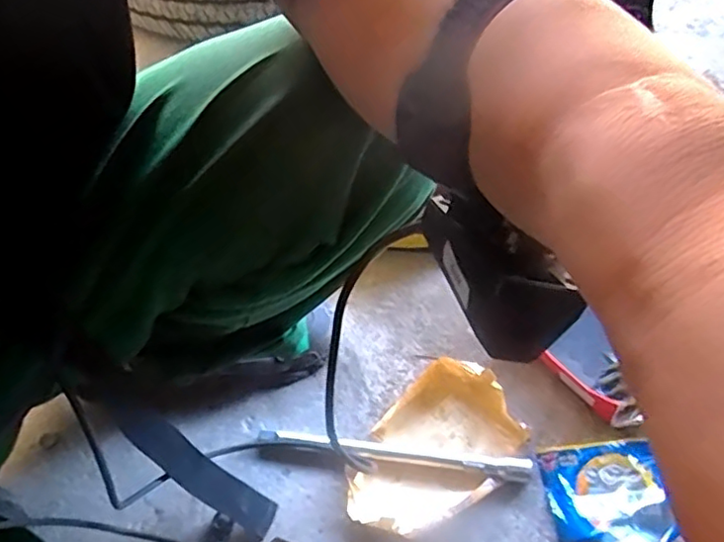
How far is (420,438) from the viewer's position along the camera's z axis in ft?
1.885

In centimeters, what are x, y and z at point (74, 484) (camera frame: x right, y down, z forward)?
(-26.6, 19.7, 56.9)

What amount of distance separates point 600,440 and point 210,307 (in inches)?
15.30

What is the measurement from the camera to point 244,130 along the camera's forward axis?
31.3 centimetres

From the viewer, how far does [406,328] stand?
25.54 inches

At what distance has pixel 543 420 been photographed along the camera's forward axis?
23.28 inches

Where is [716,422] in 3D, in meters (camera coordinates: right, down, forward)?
(0.043, 0.018, 0.075)

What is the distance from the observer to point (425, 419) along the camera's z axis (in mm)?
586

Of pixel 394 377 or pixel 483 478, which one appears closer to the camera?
pixel 483 478

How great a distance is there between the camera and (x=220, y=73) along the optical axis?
318 mm

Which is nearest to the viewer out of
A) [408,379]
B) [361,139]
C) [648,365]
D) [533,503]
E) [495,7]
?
[648,365]

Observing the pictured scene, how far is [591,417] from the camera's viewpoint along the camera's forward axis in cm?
58.8

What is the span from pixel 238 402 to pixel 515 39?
20.73 inches

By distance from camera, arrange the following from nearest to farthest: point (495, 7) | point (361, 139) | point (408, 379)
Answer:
point (495, 7), point (361, 139), point (408, 379)

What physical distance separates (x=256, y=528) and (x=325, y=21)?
0.443 meters

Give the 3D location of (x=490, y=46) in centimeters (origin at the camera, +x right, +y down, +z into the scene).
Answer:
(3.2, -5.6, 15.3)

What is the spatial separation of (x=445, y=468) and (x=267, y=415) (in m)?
0.177

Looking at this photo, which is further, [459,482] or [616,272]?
[459,482]

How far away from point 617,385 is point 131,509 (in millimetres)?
470

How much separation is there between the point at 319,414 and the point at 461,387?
5.54 inches

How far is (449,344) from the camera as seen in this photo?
63.7 centimetres

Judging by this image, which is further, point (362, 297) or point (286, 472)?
point (362, 297)

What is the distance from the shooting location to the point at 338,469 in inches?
22.24
